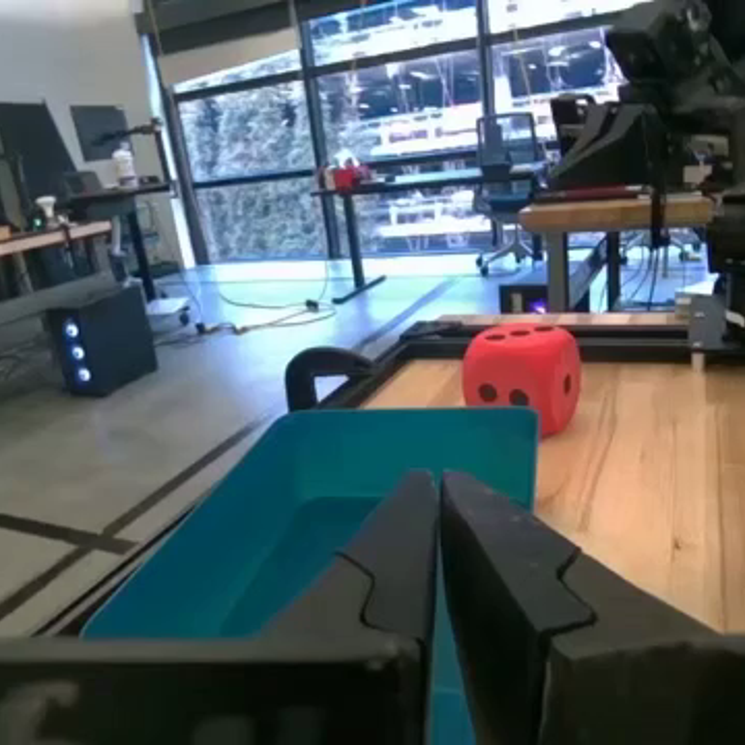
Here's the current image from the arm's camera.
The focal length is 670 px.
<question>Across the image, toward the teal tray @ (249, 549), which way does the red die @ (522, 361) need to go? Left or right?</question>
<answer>Left</answer>
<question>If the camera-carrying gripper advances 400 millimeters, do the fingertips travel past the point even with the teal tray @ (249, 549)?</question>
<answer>Yes</answer>
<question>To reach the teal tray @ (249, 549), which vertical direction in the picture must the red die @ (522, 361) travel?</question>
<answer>Down</answer>
